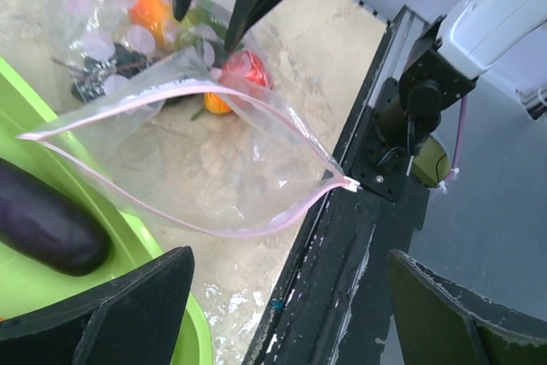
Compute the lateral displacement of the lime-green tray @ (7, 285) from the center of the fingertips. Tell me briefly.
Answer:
21.6cm left, roughly.
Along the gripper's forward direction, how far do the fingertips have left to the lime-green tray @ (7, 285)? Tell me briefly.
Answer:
About 4.4cm, forward only.
